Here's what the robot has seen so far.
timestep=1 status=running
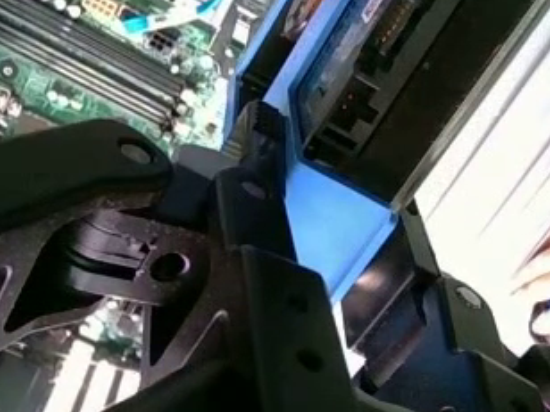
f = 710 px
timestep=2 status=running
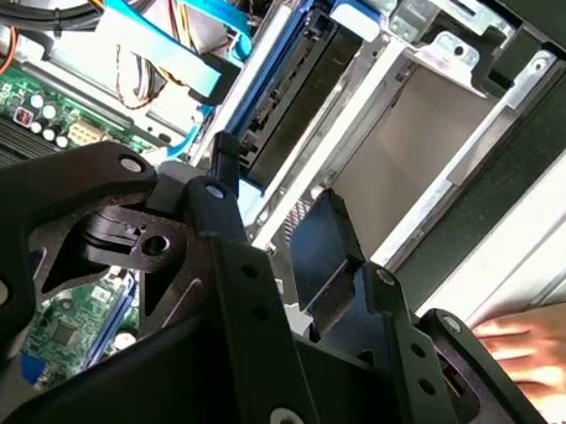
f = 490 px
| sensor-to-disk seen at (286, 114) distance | 18.3 cm. |
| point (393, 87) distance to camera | 33.0 cm. |
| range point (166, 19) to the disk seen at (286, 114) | 11.2 cm. |
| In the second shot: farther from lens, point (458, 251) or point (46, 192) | Point (458, 251). |
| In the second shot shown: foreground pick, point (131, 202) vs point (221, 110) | Point (131, 202). |
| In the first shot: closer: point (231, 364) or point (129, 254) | Point (231, 364). |
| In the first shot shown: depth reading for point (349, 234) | 14.0 cm. |
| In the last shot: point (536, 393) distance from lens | 37.7 cm. |
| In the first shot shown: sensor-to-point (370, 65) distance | 13.4 cm. |
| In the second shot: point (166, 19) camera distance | 25.2 cm. |
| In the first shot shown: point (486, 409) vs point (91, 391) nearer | Point (486, 409). |
